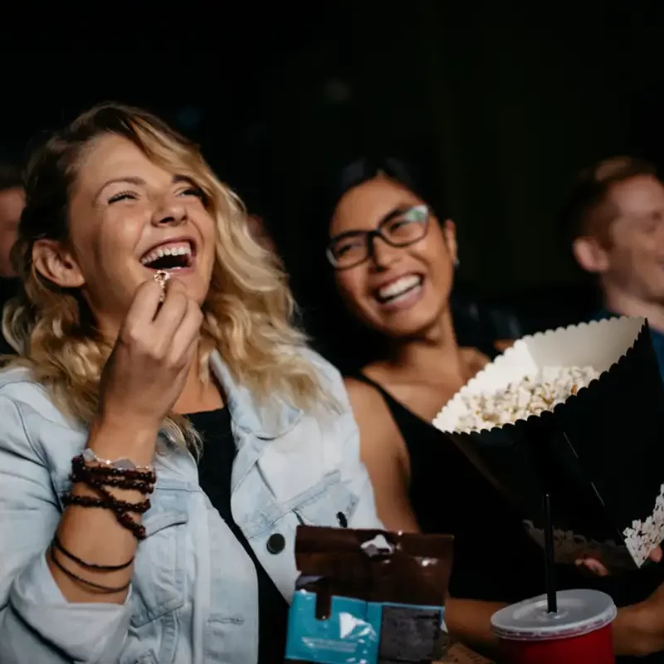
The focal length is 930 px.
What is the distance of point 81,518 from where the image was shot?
1.05 metres

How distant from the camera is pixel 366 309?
149 centimetres

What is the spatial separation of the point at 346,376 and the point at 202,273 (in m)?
0.32

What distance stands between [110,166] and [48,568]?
0.53 meters

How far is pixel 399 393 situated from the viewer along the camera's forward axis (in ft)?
4.90

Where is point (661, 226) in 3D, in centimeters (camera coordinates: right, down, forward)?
(56, -18, 159)

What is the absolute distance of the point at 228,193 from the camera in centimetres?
138

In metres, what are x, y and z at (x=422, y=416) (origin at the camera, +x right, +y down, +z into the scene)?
(0.14, 0.13, 1.48)

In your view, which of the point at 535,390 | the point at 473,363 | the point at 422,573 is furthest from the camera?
the point at 473,363

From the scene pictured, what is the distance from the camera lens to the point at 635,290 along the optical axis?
5.26 ft

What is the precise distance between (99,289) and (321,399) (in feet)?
1.20

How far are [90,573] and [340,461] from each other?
428mm

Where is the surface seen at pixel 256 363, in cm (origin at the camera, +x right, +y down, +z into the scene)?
(-11, 5, 137)

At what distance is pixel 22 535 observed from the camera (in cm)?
111

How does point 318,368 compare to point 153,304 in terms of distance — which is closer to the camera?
point 153,304

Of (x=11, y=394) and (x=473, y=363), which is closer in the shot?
(x=11, y=394)

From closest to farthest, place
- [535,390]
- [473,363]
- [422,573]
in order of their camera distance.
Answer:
[422,573], [535,390], [473,363]

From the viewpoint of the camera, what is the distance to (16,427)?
3.76 ft

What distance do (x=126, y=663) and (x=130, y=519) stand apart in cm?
21

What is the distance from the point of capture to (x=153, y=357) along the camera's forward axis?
3.51ft

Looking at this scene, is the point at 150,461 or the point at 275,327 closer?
the point at 150,461

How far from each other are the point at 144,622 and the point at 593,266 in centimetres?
97

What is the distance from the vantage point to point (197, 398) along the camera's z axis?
1.32m
